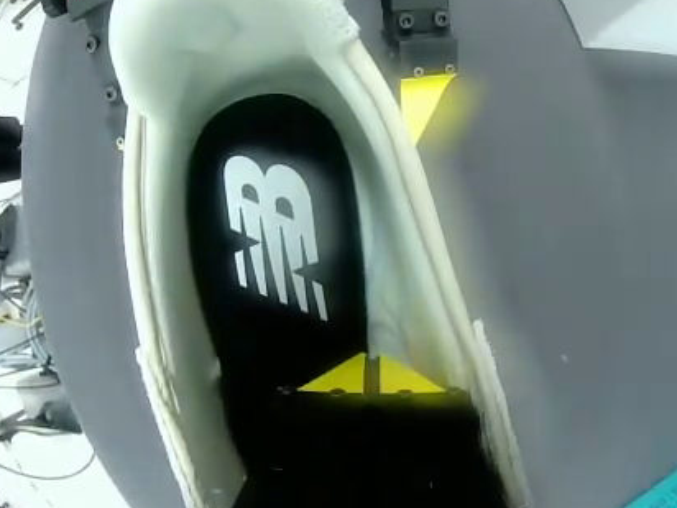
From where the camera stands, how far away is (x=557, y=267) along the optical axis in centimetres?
15.0

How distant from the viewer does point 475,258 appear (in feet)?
0.501

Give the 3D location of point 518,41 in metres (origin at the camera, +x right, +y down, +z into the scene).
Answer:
(0.093, -0.112, 0.140)

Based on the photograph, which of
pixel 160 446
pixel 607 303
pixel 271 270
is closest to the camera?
pixel 271 270

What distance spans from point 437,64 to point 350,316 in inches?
3.74

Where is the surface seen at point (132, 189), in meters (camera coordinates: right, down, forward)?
(-0.055, -0.016, 0.079)

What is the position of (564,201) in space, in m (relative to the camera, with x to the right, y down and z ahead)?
(0.113, -0.025, 0.147)

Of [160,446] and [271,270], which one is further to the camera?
[160,446]

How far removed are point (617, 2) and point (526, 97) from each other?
7.9cm

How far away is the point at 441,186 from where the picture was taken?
0.151m

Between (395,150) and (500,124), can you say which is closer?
(395,150)

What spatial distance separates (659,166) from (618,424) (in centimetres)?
17.2

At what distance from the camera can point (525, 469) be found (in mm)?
161

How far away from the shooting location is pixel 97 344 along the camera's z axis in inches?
6.86

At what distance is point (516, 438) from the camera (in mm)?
159

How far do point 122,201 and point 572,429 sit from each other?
294 millimetres

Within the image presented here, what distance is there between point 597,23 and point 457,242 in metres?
0.149

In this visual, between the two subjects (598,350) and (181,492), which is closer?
(598,350)

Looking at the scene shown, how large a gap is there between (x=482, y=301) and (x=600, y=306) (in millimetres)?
75

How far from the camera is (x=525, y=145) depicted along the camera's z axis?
14.6cm

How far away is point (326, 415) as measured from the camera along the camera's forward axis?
76 millimetres

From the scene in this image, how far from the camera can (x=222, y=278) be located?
0.126m

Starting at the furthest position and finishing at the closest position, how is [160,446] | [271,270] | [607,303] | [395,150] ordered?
1. [160,446]
2. [607,303]
3. [271,270]
4. [395,150]
